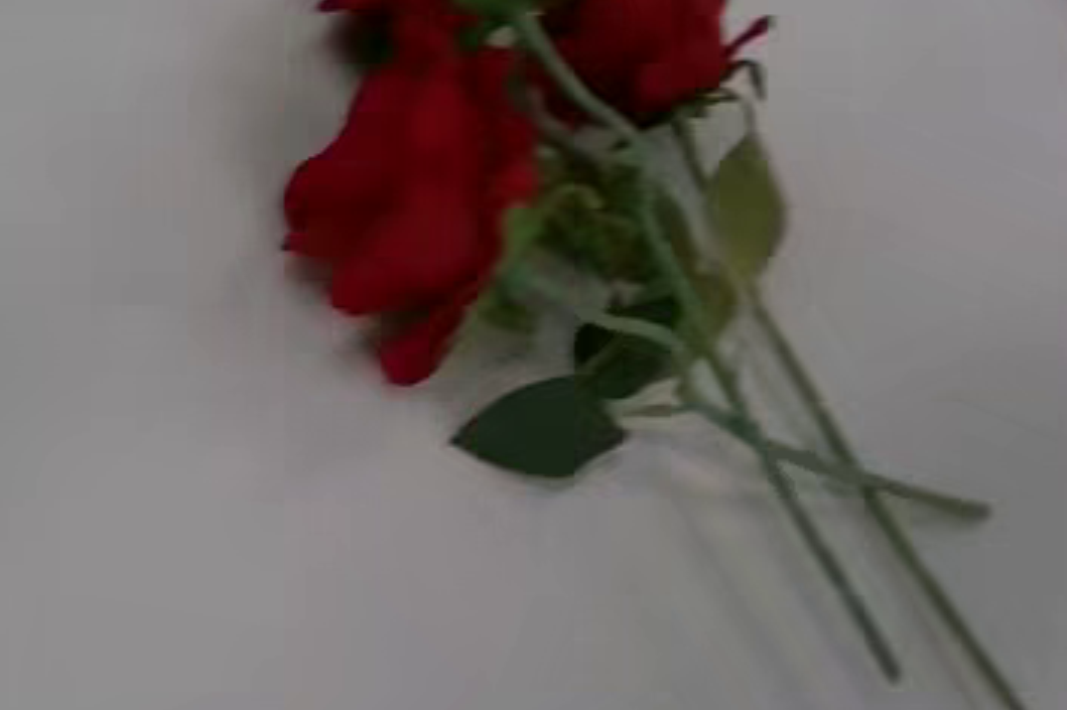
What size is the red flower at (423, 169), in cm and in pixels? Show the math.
Actual span ≈ 8.5 cm
Edge pixels: (343, 309), (493, 50)
Apparent span = √((493 - 343)² + (309 - 50)²) = 299 px
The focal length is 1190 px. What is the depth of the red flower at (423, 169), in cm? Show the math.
Depth = focal length × actual span / apparent span = 1190 × 8.5 / 299 = 33.8 cm
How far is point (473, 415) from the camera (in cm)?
36.8
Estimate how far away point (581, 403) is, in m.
0.371
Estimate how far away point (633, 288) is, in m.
0.403
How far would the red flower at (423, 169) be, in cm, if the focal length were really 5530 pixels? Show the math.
Depth = focal length × actual span / apparent span = 5530 × 8.5 / 299 = 157.2 cm
